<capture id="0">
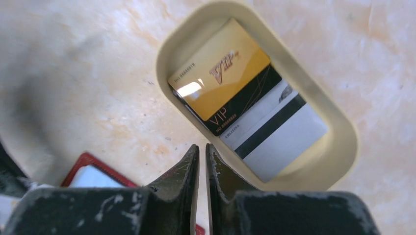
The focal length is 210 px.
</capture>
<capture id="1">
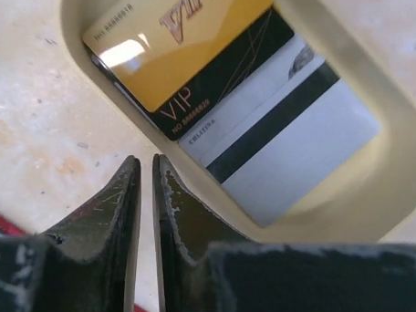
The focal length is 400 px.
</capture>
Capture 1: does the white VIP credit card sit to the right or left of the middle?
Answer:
right
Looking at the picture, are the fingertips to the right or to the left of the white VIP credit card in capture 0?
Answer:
left
